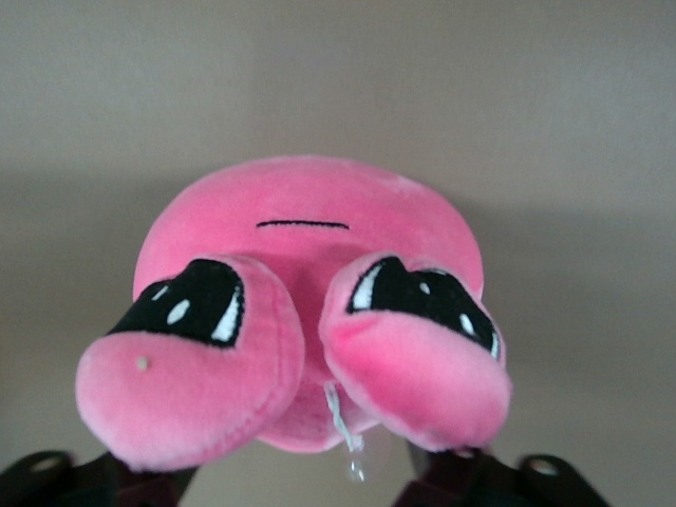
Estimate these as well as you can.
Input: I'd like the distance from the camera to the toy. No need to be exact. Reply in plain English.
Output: It's roughly 152 millimeters from the lens.
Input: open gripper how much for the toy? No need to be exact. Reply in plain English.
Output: It measures about 119 millimeters.
